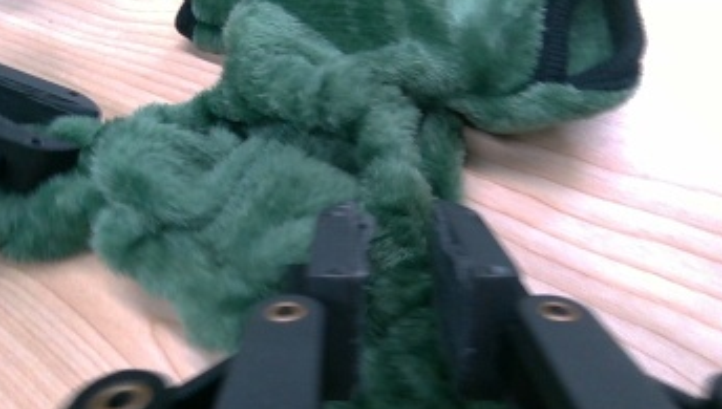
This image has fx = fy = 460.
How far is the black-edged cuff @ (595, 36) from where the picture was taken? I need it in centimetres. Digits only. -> 14.4
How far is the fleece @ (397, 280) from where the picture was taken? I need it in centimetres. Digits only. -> 9.6
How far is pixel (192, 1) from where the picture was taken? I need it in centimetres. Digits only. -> 19.4
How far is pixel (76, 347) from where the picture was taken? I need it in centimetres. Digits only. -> 13.2
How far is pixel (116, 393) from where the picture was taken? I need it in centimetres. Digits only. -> 5.8
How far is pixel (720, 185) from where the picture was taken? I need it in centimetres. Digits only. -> 13.3
